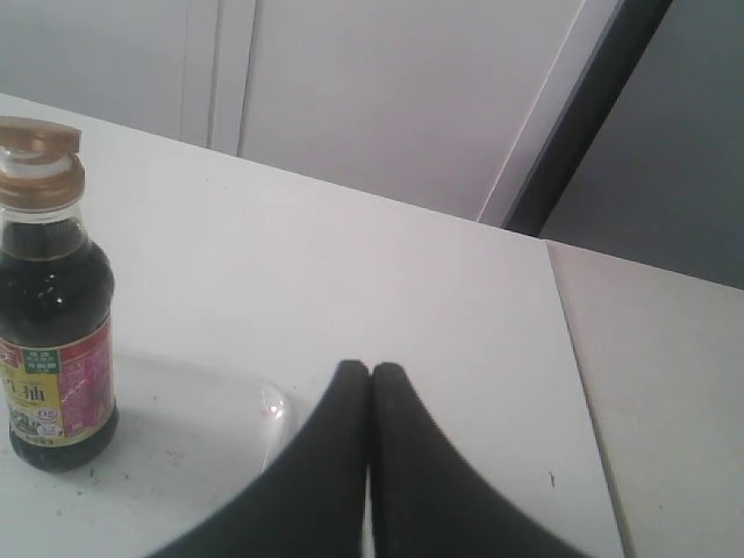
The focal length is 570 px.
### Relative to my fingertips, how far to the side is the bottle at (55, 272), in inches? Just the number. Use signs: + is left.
6.3

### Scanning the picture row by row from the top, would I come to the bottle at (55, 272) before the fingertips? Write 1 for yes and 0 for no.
1

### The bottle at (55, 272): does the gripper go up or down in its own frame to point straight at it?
down

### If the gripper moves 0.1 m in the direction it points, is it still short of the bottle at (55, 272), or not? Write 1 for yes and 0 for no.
1

